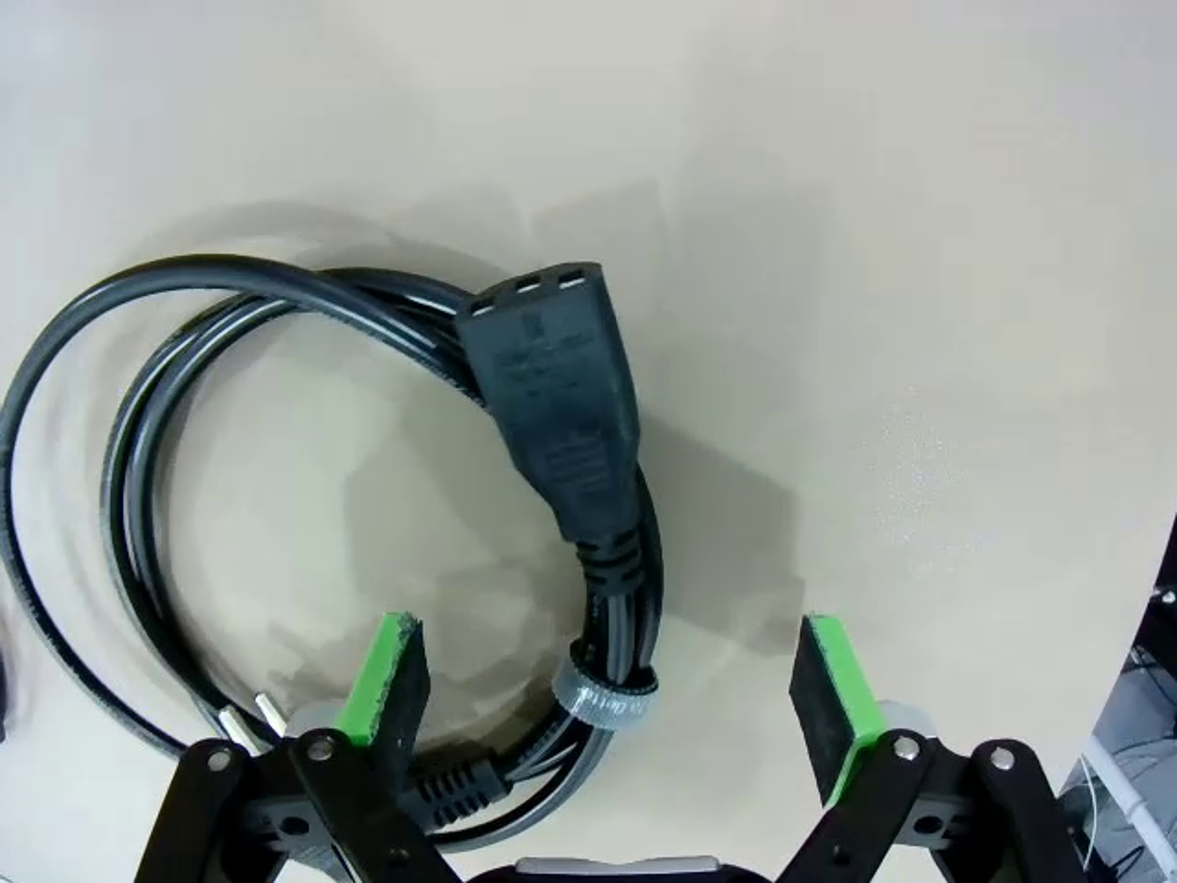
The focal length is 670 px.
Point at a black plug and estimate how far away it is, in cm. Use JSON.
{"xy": [541, 335], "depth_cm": 9.5}
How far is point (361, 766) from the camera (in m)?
0.087
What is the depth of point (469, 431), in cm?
13.5
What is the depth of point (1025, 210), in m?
0.117
